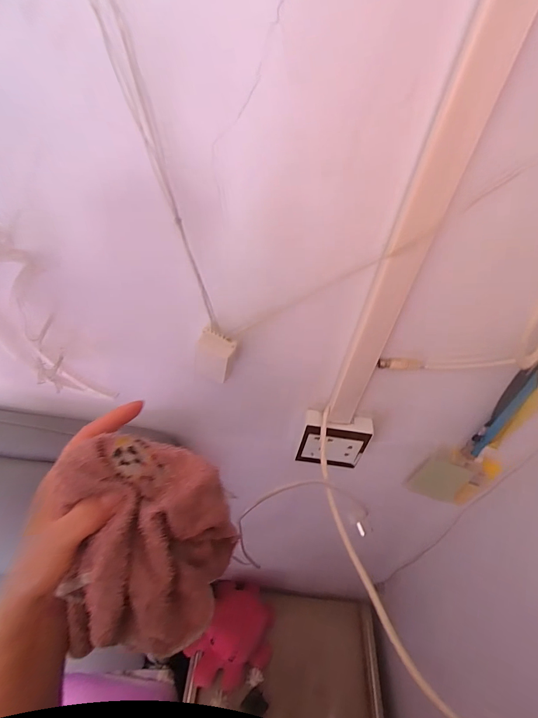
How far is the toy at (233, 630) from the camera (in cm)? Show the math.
Endpoints: (227, 581), (227, 693)
Real size ≈ 25.6 cm
Size in pixels = 693 − 581 = 112 px
Focal length ≈ 360 px
Depth = focal length × real size ÷ size in pixels = 360 × 25.6 ÷ 112 = 82.3 cm
